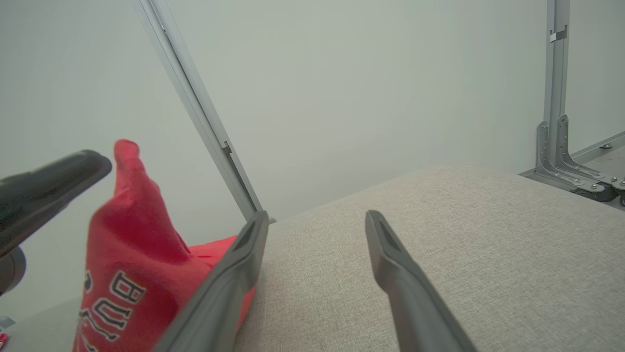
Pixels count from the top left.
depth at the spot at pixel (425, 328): 6.0 cm
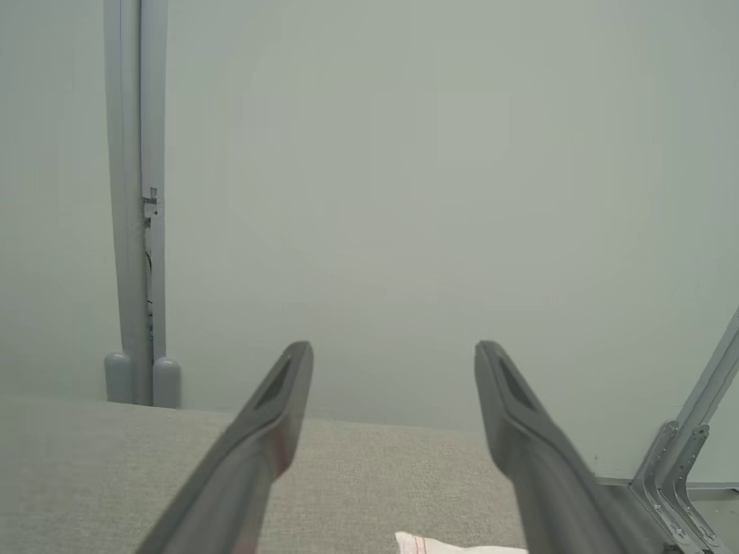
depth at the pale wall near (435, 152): 57.0 cm
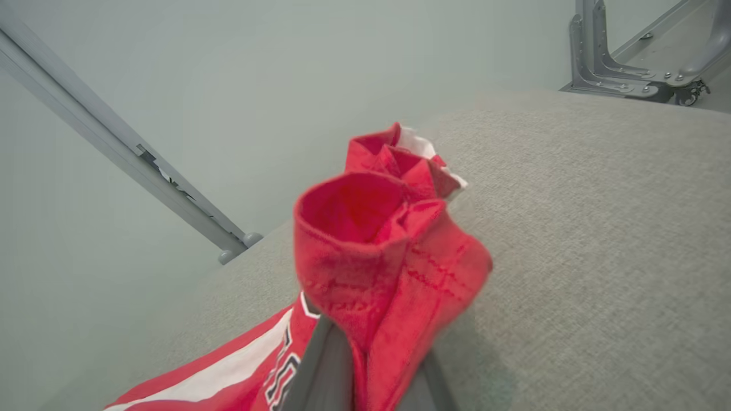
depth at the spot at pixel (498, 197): 19.7 cm
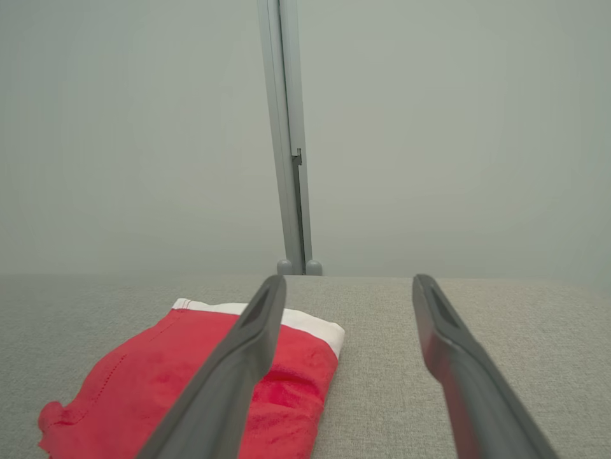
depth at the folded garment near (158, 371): 20.7 cm
